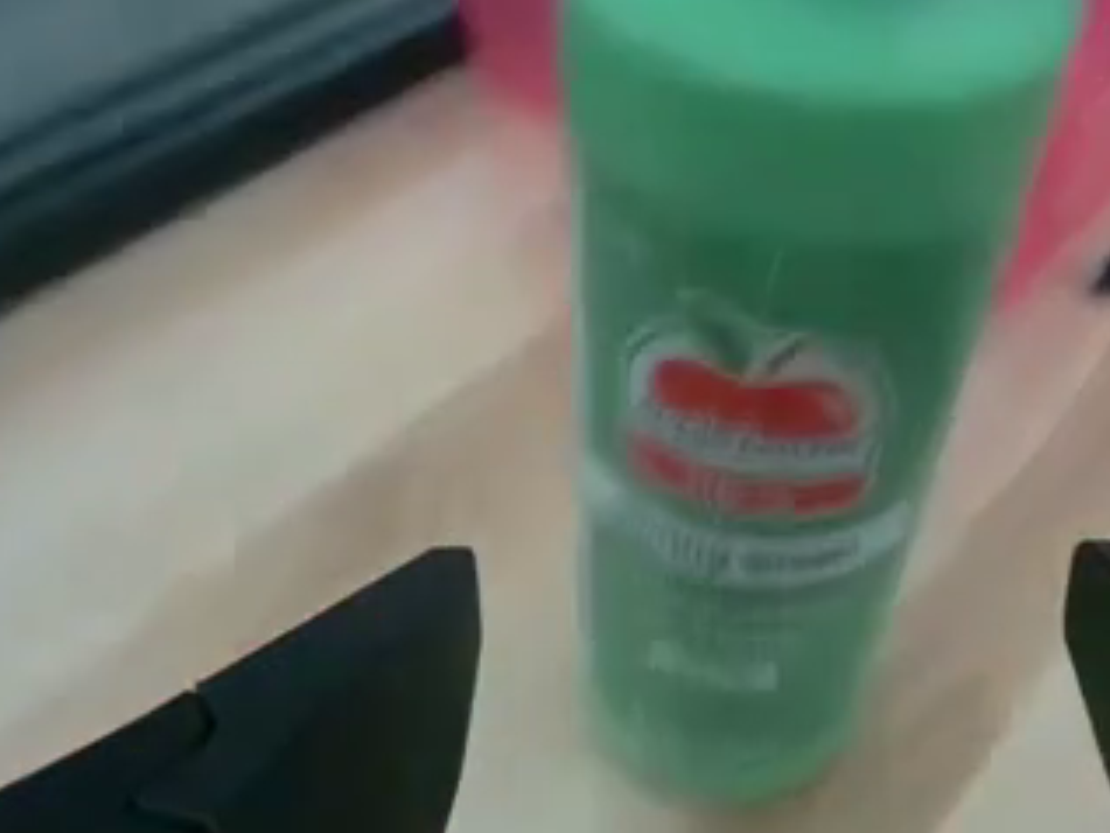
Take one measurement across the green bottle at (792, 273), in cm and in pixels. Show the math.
Physical span ~ 4.3 cm
Endpoints: (579, 273), (996, 273)
Span in pixels = 996 - 579 = 417 px
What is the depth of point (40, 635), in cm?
20.8
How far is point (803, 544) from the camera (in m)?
0.137
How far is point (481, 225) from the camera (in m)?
0.293
